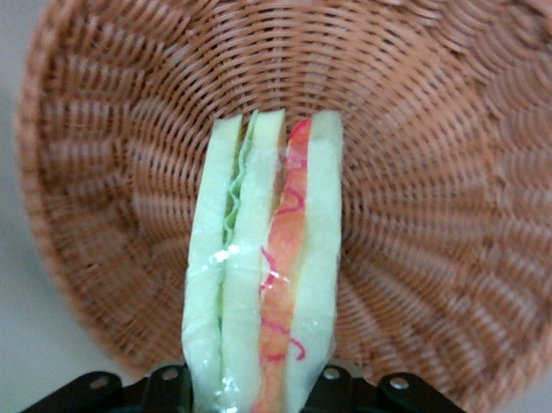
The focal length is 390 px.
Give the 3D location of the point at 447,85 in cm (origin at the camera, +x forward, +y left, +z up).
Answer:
(18.9, -8.4, 6.0)

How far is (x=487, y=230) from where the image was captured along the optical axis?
205mm

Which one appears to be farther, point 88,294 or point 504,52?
point 88,294

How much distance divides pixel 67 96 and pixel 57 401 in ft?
0.515

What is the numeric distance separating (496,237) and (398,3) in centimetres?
12.9

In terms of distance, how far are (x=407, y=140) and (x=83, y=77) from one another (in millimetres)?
170

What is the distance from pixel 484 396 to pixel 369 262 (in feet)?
0.298

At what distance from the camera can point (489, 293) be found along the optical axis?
20.6 cm

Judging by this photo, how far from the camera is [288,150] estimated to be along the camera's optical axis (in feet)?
0.485

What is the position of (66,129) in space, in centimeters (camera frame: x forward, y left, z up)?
(21.4, 11.2, 4.1)

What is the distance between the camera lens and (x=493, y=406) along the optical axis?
7.51 inches

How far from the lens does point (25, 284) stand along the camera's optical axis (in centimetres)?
31.0

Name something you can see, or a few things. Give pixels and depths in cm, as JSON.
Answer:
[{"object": "sandwich", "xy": [264, 283], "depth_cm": 12.4}]

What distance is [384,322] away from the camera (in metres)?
0.238

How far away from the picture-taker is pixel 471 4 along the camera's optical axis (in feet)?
0.520

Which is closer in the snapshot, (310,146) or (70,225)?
(310,146)

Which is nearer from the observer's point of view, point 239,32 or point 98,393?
point 98,393

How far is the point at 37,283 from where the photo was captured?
0.307m
